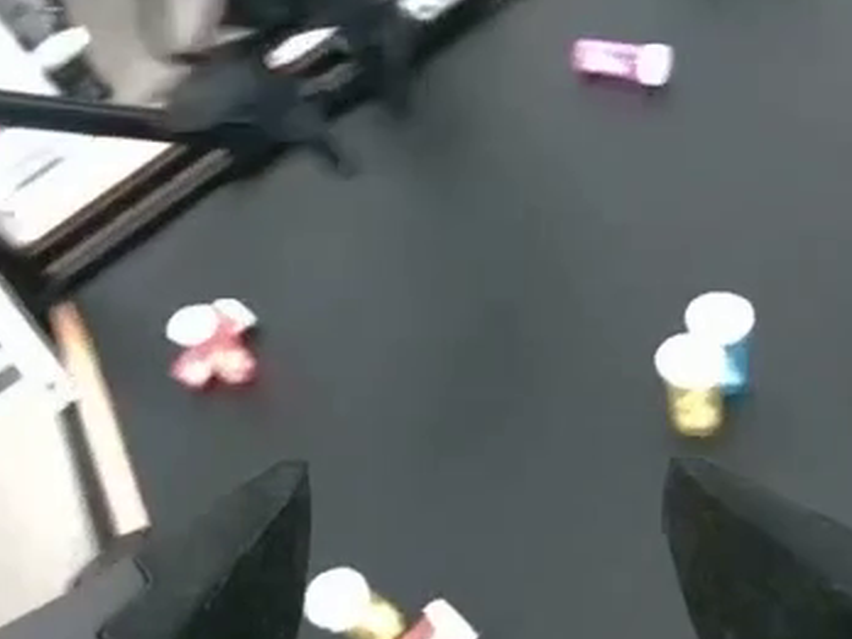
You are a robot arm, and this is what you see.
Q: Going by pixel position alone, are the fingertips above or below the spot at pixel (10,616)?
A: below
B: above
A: B
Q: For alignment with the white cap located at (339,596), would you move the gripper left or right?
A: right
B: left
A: B
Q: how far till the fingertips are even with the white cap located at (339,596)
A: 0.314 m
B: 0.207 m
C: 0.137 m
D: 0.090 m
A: B
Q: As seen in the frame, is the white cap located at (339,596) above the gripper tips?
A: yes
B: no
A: B
